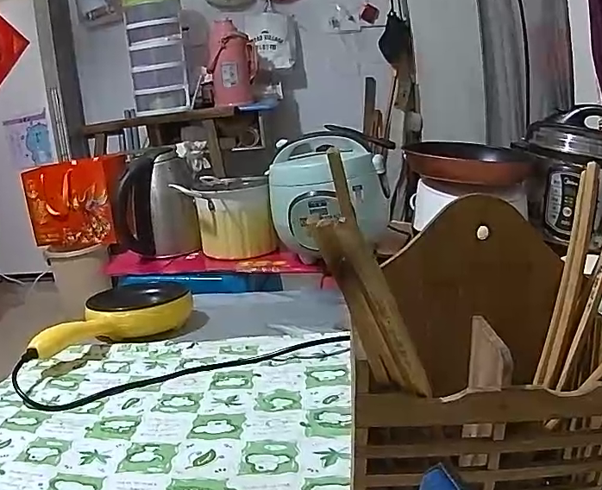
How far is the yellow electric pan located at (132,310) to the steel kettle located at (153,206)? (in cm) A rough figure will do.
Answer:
Roughly 43 cm.
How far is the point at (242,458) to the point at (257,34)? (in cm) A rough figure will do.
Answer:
Roughly 220 cm.
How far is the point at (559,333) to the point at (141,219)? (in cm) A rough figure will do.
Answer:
Roughly 93 cm.
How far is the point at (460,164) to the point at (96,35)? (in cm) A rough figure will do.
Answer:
Roughly 216 cm.
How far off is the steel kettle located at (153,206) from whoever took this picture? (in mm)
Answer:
Roughly 1050 mm.
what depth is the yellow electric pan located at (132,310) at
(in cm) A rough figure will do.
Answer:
Roughly 66 cm.
